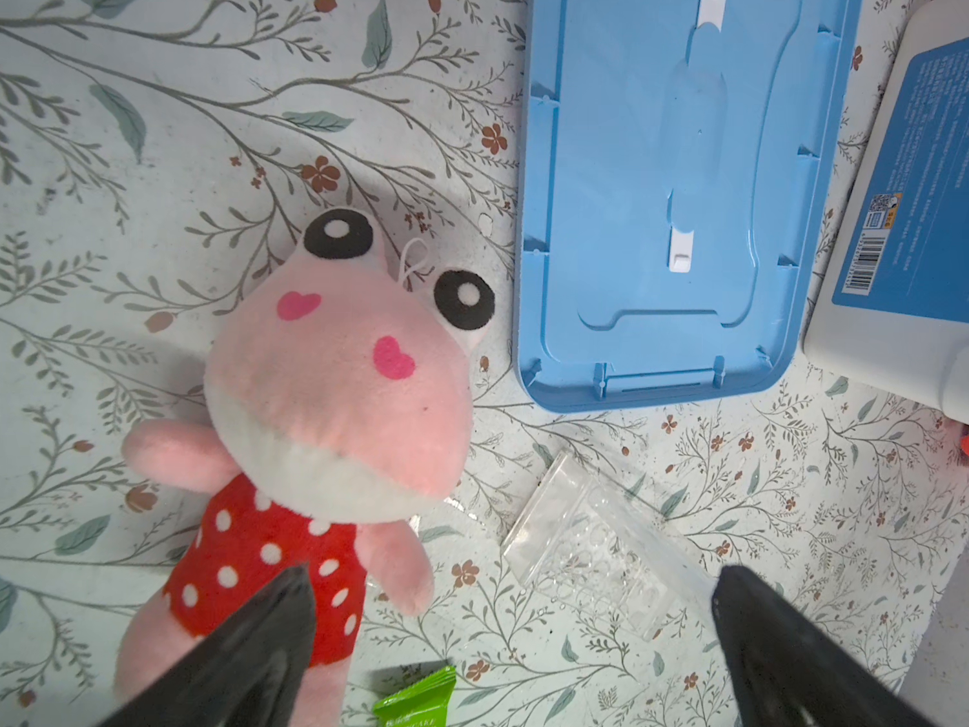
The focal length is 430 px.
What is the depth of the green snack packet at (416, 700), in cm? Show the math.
True span ≈ 4.4 cm
Edge pixels: (380, 700), (449, 700)
Apparent span = 449 − 380 = 69 px
Distance = focal length × true span ÷ apparent span = 430 × 4.4 ÷ 69 = 27.4 cm
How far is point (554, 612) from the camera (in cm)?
32.6
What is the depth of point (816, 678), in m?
0.067
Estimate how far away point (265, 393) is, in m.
0.148
